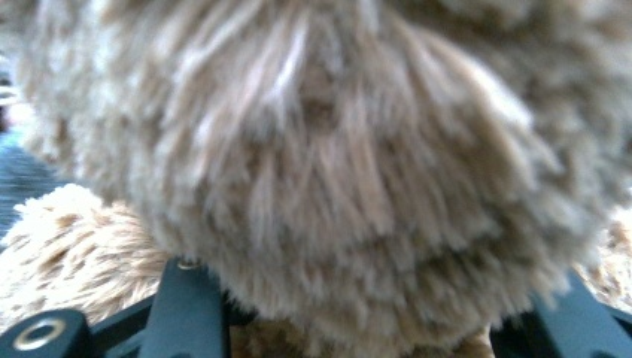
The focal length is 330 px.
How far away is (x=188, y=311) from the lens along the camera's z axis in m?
0.06

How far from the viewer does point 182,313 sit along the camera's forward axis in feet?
0.21

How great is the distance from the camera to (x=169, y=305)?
0.07m
